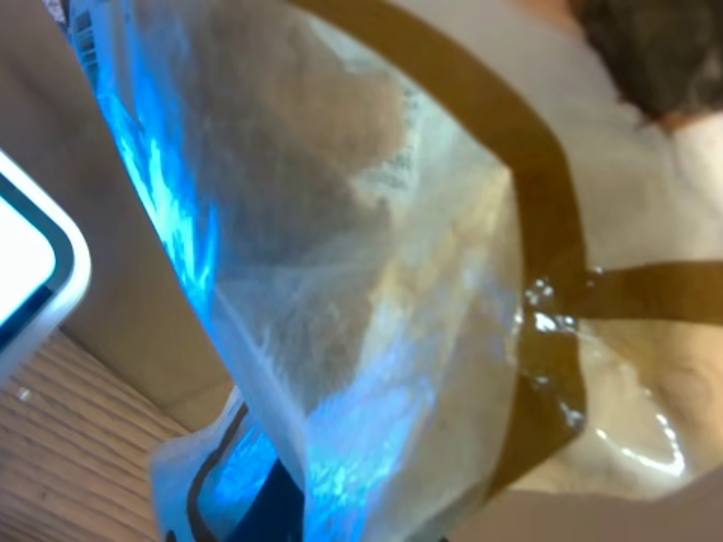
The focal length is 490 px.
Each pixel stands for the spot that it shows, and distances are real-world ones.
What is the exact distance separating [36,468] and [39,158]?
135 millimetres

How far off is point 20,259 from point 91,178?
0.072 metres

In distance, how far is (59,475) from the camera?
216 millimetres

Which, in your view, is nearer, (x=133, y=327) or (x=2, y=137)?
(x=2, y=137)

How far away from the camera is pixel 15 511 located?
0.195 metres

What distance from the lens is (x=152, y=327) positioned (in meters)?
0.265

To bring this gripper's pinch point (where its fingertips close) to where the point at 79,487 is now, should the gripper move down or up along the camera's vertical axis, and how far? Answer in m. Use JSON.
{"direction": "down", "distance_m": 0.065}

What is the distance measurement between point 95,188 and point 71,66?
0.053 metres

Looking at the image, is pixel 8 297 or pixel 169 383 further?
pixel 169 383

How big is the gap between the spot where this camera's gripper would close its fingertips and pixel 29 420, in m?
0.192

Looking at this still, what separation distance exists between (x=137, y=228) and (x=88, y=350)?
8.0 centimetres

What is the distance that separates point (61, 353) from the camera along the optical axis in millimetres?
241

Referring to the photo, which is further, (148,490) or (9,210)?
(148,490)

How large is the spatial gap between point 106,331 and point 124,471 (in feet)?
0.247

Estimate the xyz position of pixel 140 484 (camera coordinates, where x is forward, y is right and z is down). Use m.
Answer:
(0.248, -0.113, 0.110)

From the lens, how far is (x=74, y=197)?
22.0cm

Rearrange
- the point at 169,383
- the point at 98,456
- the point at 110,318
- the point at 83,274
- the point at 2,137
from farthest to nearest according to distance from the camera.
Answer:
the point at 169,383 > the point at 110,318 > the point at 98,456 > the point at 2,137 > the point at 83,274

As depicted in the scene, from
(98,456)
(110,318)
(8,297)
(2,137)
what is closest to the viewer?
(8,297)

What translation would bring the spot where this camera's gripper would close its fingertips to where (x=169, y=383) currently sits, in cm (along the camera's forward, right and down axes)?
(19.5, -11.3, 3.3)

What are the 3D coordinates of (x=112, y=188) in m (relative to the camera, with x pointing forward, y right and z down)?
(0.214, -0.111, -0.037)

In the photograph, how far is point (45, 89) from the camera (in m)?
0.192

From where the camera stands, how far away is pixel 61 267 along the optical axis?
162 mm

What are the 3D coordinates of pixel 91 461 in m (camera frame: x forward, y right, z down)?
(0.231, -0.130, 0.091)

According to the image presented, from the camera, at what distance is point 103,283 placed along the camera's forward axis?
248 mm

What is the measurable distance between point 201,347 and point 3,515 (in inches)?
4.36

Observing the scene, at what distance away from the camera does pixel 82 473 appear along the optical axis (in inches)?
8.82
